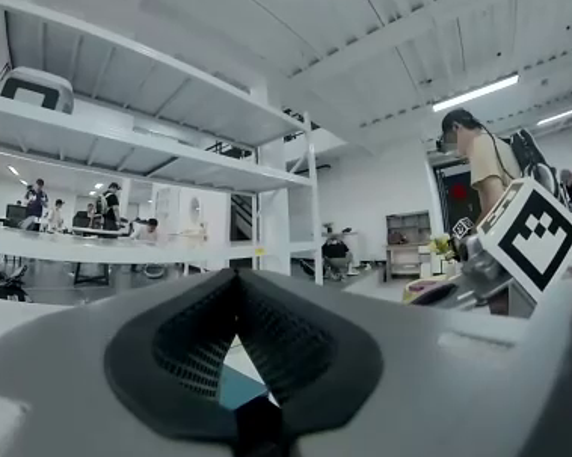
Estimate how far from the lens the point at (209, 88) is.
0.968 metres

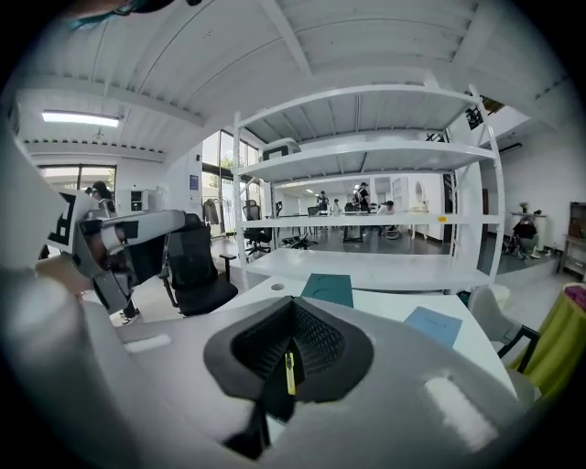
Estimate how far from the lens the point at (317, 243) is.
3.304 metres

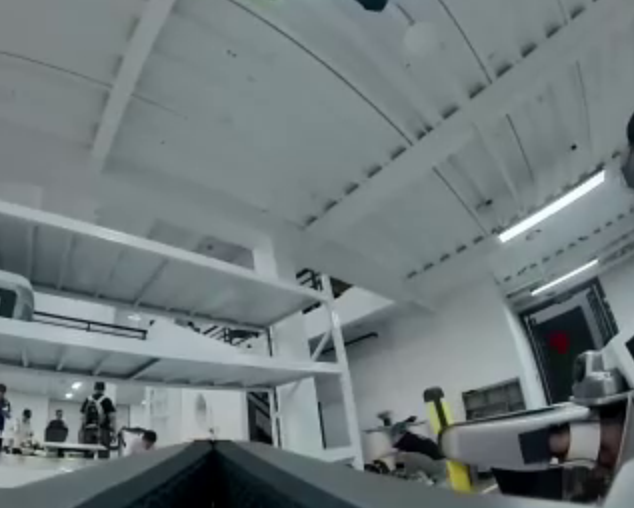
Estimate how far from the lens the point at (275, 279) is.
1.497 metres

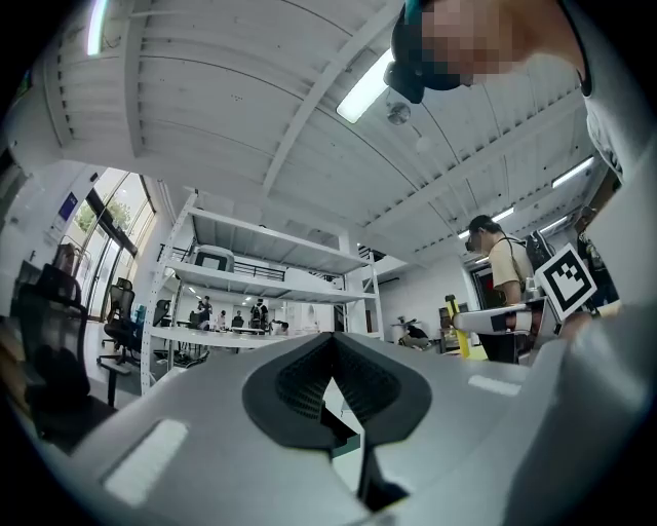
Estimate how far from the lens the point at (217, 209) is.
3.608 metres

